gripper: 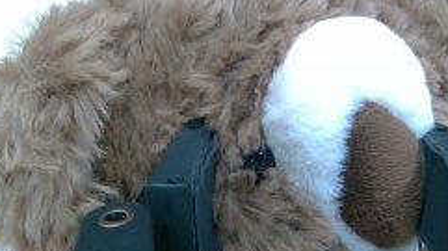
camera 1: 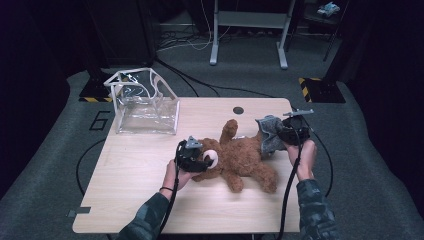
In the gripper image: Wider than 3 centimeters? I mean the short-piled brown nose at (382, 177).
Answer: no
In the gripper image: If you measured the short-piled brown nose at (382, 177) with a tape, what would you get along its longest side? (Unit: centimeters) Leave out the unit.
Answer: 3.1
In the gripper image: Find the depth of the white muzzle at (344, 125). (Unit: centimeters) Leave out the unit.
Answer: 9.4
